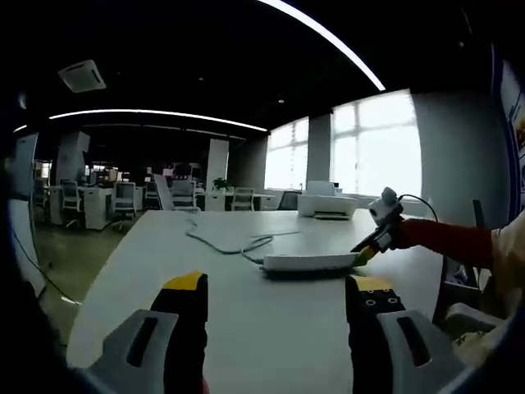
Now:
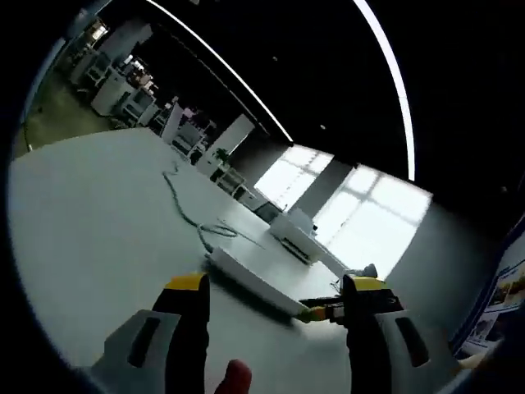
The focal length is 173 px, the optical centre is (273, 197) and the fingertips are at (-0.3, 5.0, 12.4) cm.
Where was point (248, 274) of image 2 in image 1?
[298, 258]
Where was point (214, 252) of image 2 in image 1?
[265, 261]
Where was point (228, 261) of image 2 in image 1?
[278, 260]
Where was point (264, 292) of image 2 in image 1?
[319, 263]
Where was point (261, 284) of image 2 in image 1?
[314, 260]
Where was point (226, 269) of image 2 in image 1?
[281, 266]
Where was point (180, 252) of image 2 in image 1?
[240, 278]
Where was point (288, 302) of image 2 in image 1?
[342, 258]
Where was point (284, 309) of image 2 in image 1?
[342, 266]
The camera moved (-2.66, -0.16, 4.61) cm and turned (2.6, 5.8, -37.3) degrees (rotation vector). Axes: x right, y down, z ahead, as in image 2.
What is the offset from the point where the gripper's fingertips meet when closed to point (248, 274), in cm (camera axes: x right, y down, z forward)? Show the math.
Match in image 1: (298, 258)
Lens distortion: too large to triangulate
Estimated depth ~ 24.6 cm
Right of the camera ~ -3.9 cm
Down from the camera ~ 11.8 cm
Offset = (right, down, depth) - fingertips = (-3.9, 11.8, 24.6) - (-0.3, 5.0, 12.4) = (-3.6, 6.8, 12.2) cm
Is that point where the fingertips would close? no
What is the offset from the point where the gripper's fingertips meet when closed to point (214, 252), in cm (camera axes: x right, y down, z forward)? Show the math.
Match in image 1: (265, 261)
Lens distortion: small
Corrected for the turn = (265, 261) rotated by (-2.6, -5.8, 37.3) degrees = (207, 247)
Shift in x = 207 - 214 = -7 px, too small to triangulate
Estimated depth ~ 24.6 cm
Right of the camera ~ -9.1 cm
Down from the camera ~ 8.4 cm
Offset = (right, down, depth) - fingertips = (-9.1, 8.4, 24.6) - (-0.3, 5.0, 12.4) = (-8.8, 3.4, 12.2) cm
Is that point where the fingertips would close? no
